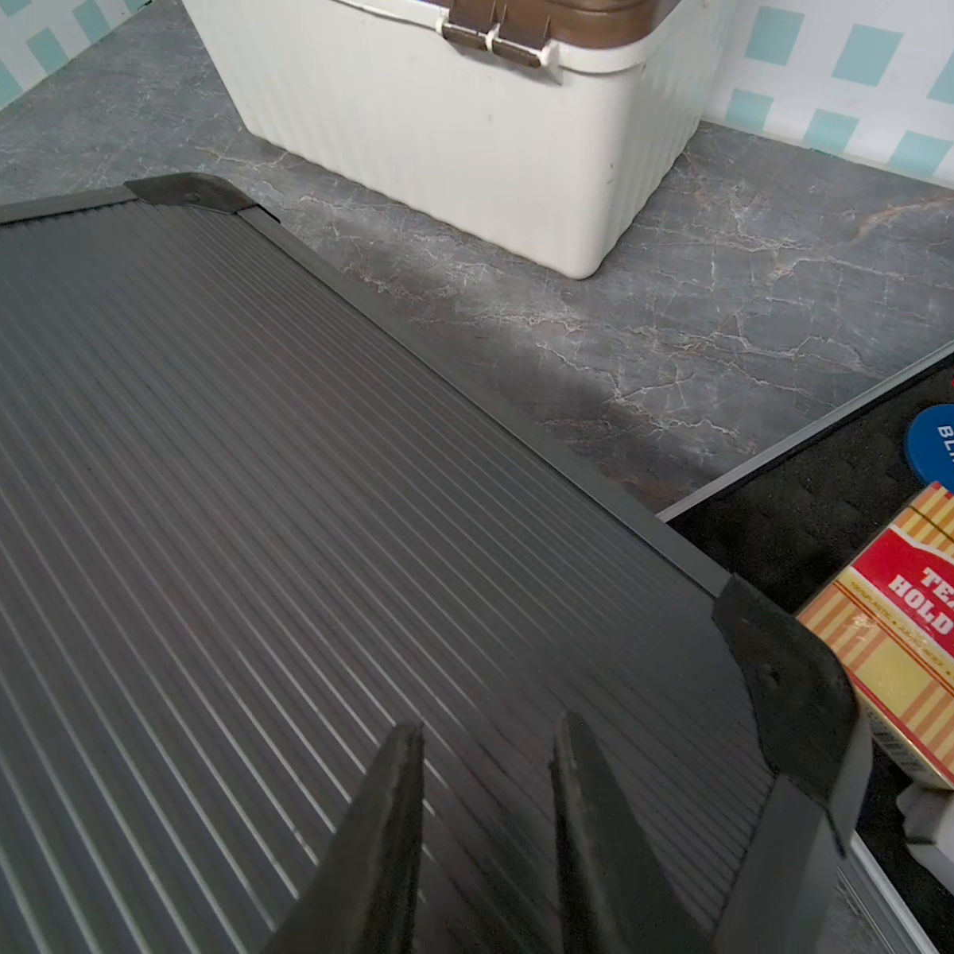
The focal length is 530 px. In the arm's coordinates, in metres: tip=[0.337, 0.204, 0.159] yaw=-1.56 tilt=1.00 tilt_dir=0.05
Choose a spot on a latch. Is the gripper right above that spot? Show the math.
Latch: pixel (475, 31)
Where the gripper would land: (509, 787)
Offset right in the image ~ -0.004 m
Offset up in the image ~ 0.259 m
Image right, in the arm's axes = (cos(yaw), sin(yaw)) = (cos(-1.56), sin(-1.56)) = (0.011, -1.000)
Image up, in the arm's axes = (-sin(yaw), cos(yaw)) = (1.000, 0.011)
Move = offset right * image right + offset up * image up = -0.004 * (0.011, -1.000) + 0.259 * (1.000, 0.011) = (0.259, 0.007) m
Target = tip + move = (0.337, 0.204) + (0.259, 0.007) = (0.596, 0.211) m
Length of the move = sqrt(0.259**2 + 0.007**2) = 0.259 m
Lined up (within 0.02 m)? 0.259 >= 0.02, so no
